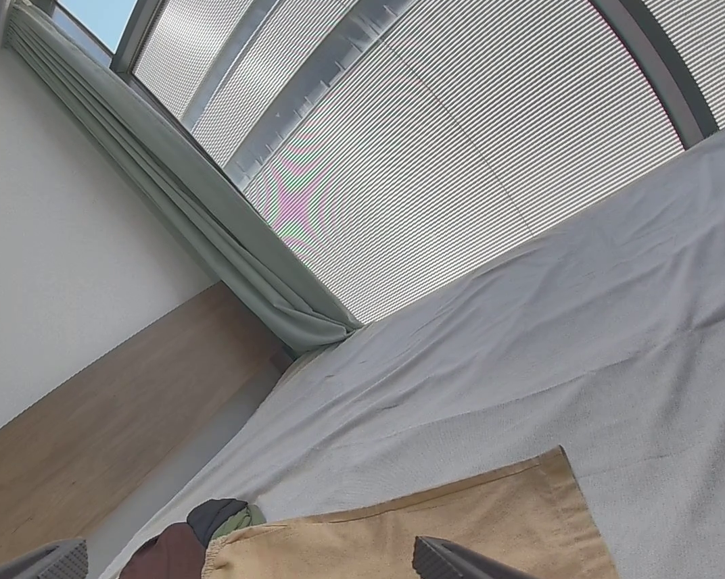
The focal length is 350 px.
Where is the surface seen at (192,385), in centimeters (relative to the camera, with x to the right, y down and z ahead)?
(-57.3, 31.9, 106.6)

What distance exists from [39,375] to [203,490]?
631 mm

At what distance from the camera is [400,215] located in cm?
122.9

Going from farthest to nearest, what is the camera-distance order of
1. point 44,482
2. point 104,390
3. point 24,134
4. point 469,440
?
point 24,134
point 104,390
point 44,482
point 469,440

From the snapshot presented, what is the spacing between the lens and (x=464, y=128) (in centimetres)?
108.3

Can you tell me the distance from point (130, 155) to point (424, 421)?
1.504 meters

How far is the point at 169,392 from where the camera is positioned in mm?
987

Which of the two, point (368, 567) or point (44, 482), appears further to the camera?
point (44, 482)

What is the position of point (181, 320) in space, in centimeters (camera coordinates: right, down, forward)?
(-65.7, 9.8, 117.0)

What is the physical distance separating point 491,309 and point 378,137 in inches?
27.34

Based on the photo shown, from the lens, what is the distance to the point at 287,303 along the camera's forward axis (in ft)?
4.332

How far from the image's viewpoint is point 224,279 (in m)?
1.308

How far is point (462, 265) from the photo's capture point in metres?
1.219

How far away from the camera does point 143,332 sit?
103.2 cm

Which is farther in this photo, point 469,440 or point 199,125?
point 199,125

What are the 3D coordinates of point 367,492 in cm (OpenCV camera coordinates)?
(2.0, 27.0, 43.4)

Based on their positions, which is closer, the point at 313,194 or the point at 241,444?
the point at 241,444

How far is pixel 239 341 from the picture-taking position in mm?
1315

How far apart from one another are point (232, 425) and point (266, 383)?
25.1 cm

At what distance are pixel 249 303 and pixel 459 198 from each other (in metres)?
0.829

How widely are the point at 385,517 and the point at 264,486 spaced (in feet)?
1.075

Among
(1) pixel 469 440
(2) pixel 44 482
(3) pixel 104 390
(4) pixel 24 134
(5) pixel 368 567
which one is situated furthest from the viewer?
(4) pixel 24 134

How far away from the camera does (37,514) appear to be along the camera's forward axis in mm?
496
